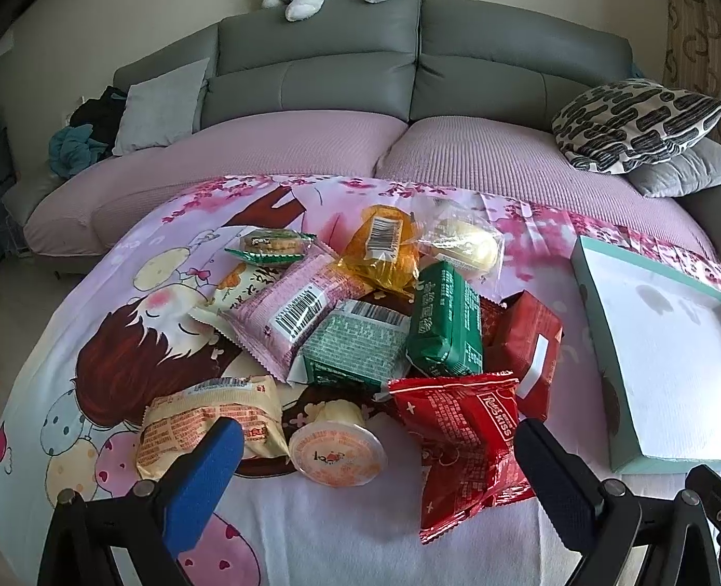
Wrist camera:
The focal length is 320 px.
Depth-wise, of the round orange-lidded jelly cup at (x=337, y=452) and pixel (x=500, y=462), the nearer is pixel (x=500, y=462).
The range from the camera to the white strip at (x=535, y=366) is 16.6 cm.
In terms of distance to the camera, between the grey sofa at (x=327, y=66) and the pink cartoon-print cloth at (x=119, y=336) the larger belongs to the grey sofa.
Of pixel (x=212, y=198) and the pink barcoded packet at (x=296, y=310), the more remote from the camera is pixel (x=212, y=198).
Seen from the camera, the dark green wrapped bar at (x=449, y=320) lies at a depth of 16.6 cm.
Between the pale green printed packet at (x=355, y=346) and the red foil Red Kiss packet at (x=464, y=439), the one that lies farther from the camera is the pale green printed packet.
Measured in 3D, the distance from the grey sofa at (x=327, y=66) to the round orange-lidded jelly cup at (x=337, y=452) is 109.6 cm.
